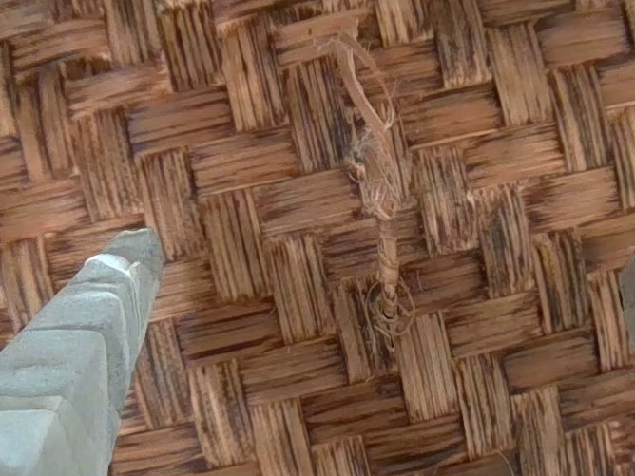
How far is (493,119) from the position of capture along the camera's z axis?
0.161 meters

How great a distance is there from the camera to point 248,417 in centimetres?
16.0

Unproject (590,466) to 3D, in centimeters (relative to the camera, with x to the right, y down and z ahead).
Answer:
(7.6, 6.3, 16.4)

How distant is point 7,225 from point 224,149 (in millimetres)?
58

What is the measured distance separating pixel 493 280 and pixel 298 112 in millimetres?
67

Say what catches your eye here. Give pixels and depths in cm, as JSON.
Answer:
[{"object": "lid", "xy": [304, 119], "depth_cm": 16.0}]

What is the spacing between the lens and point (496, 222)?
161mm

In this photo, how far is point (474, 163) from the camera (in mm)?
161

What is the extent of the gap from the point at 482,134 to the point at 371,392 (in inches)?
2.89

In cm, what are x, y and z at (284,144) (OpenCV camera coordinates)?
(-0.8, -2.4, 16.0)

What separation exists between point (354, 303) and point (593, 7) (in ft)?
0.325

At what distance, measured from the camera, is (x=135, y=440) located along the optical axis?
160 millimetres

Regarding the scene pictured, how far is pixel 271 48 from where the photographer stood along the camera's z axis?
6.31 inches

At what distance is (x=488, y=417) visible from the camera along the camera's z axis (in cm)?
16.2

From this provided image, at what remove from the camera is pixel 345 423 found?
160 millimetres
